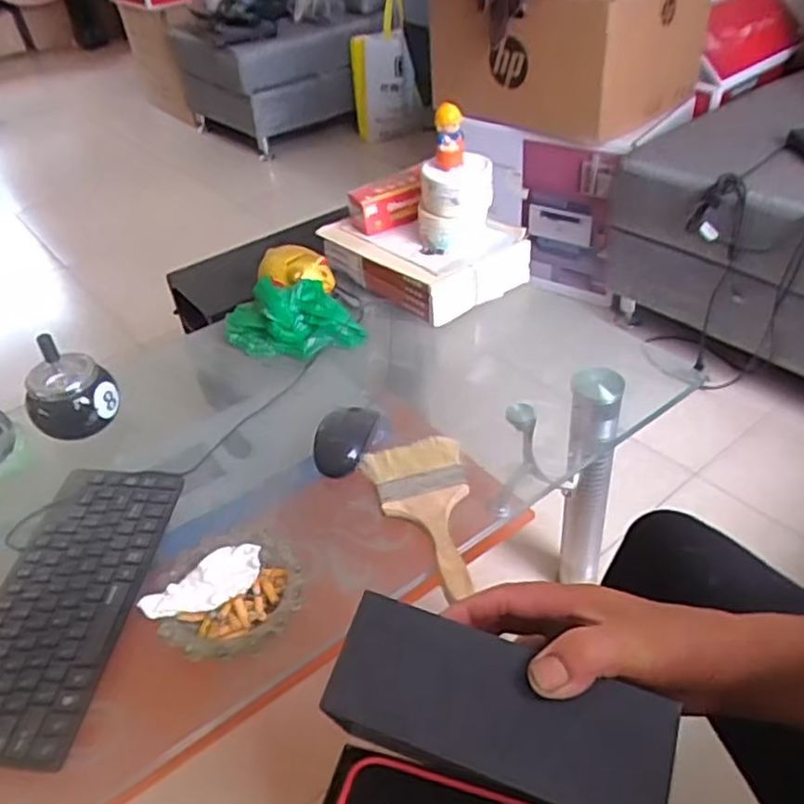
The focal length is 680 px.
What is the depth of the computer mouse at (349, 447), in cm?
76.2
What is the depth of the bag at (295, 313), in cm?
92.0
